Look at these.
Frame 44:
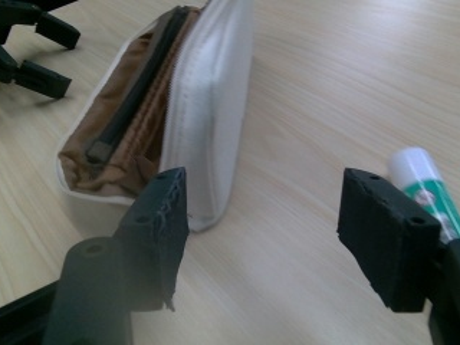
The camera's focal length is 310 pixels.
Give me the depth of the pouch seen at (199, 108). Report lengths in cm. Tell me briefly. Around 13.6 centimeters.
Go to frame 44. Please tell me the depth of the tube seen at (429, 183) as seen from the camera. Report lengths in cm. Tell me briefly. Approximately 17.5 centimeters.
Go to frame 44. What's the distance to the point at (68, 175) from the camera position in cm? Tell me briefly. It's 20.5 centimeters away.
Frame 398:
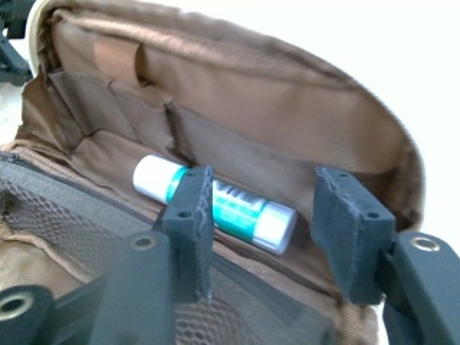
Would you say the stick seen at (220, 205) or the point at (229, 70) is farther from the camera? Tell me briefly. It would be the stick seen at (220, 205).
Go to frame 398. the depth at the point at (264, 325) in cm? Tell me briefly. About 10.5 centimeters.
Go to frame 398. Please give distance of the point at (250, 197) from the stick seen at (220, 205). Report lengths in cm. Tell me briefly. Approximately 1.6 centimeters.
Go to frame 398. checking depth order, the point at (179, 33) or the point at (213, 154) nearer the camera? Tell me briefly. The point at (179, 33).
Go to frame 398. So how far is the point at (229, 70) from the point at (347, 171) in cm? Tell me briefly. It's about 5.9 centimeters.
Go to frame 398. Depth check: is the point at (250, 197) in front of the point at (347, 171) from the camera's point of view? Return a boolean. false
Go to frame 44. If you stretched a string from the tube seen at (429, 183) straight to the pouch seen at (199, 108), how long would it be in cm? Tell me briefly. 13.7 centimeters
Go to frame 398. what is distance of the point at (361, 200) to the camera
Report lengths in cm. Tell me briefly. Close to 7.9 centimeters.
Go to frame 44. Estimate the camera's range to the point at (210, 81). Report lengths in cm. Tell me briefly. Close to 13.4 centimeters.
